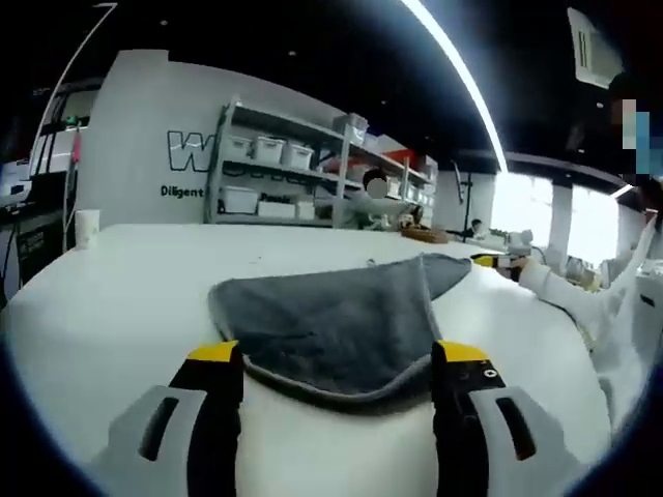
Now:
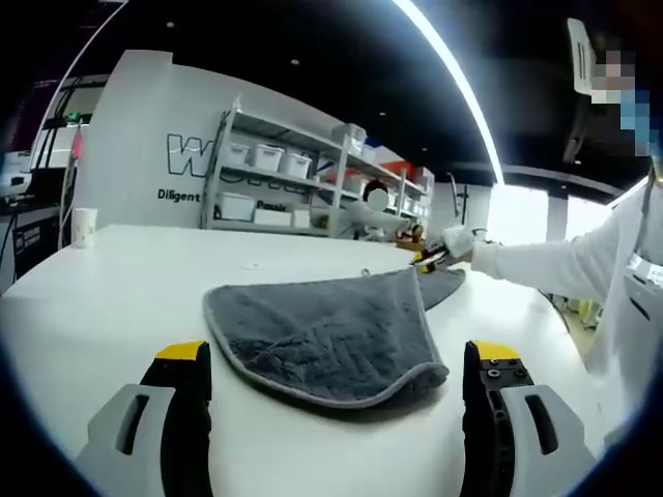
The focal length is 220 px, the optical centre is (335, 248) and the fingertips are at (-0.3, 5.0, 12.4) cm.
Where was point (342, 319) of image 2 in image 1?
[347, 311]
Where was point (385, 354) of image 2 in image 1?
[391, 345]
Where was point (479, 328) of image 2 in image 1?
[484, 318]
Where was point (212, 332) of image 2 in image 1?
[218, 328]
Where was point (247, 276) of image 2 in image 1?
[251, 270]
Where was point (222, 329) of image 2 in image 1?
[227, 324]
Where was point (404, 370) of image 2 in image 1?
[410, 361]
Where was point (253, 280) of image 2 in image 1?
[257, 273]
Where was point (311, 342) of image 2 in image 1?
[316, 334]
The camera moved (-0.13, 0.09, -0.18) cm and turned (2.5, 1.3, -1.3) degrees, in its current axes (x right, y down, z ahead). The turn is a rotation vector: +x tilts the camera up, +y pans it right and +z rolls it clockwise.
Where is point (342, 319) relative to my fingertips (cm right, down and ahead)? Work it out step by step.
Same point in image 1: (347, 311)
Lens distortion: small
With the camera's turn undone = (347, 311) rotated by (-2.5, -1.3, 1.3) degrees = (341, 322)
Shift in y = 322 − 319 = 3 px, too small to triangulate
Depth ≈ 24.2 cm
Right of the camera ≈ 0.7 cm
Down from the camera ≈ 8.1 cm
From the fingertips = (right, down, depth) − fingertips = (0.7, 8.1, 24.2) − (-0.3, 5.0, 12.4) = (1.0, 3.1, 11.8) cm
Is that point where the fingertips would close? no
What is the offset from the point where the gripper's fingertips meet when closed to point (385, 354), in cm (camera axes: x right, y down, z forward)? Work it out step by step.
Same point in image 1: (391, 345)
Lens distortion: small
With the camera's turn undone = (391, 345) rotated by (-2.5, -1.3, 1.3) degrees = (384, 357)
Shift in y = 357 − 354 = 3 px, too small to triangulate
Depth ≈ 17.8 cm
Right of the camera ≈ 4.5 cm
Down from the camera ≈ 9.5 cm
From the fingertips = (right, down, depth) − fingertips = (4.5, 9.5, 17.8) − (-0.3, 5.0, 12.4) = (4.8, 4.5, 5.4) cm
Is that point where the fingertips would close? no
